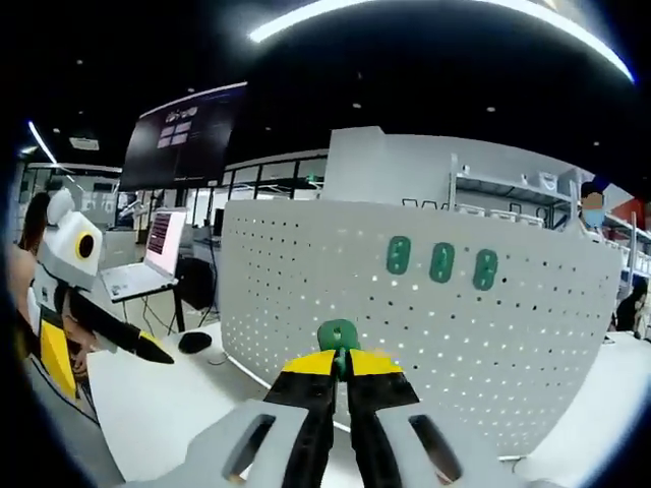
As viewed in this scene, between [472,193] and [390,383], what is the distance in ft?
9.10

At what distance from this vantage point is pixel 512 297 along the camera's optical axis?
17.9 centimetres

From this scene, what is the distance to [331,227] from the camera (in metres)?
0.29

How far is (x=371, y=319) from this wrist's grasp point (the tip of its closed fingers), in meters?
0.14

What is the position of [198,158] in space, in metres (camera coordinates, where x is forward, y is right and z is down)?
(0.492, -0.408, -0.270)

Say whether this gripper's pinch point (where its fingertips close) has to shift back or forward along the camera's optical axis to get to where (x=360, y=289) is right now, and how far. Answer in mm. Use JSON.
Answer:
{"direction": "forward", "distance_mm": 140}

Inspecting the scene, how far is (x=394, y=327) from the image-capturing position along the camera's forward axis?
0.25 m

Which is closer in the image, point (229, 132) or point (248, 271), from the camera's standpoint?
point (248, 271)

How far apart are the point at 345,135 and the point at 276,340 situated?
10.196 feet

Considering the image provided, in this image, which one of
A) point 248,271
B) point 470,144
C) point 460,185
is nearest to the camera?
point 248,271

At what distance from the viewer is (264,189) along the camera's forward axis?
14.668ft

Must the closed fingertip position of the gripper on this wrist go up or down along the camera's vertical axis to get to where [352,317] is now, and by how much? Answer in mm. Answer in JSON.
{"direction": "down", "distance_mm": 34}

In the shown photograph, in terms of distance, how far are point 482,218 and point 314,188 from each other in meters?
3.87

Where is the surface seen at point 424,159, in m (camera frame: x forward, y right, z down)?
(2.467, 1.124, -1.183)

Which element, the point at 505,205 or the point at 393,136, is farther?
the point at 393,136

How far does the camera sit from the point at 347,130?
2.83 m

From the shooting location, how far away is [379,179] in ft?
8.74

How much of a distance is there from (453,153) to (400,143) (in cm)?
73.4

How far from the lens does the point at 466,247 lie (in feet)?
0.68

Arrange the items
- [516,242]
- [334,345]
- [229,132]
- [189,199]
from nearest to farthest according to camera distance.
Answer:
1. [334,345]
2. [516,242]
3. [229,132]
4. [189,199]

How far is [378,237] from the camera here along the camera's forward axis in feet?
0.84

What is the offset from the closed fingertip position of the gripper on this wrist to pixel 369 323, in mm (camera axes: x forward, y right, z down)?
(134, 29, 39)

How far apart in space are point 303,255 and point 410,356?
0.20m

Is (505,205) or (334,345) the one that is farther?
(505,205)

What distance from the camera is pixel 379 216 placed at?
254 mm

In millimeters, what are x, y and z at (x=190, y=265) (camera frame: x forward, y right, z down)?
(2240, -1850, 200)

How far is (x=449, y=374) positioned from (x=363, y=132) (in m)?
3.14
